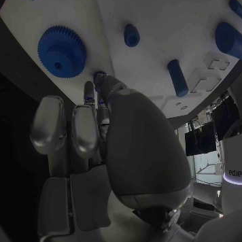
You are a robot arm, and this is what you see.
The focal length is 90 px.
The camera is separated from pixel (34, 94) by 14.5 cm.
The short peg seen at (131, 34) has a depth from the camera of 5.8 cm.
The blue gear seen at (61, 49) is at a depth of 6.8 cm.
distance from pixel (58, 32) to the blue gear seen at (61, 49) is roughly 1.4 cm
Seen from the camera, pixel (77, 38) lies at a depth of 7.3 cm.
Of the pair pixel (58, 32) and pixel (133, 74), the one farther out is pixel (133, 74).
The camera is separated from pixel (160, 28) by 6.4 cm.
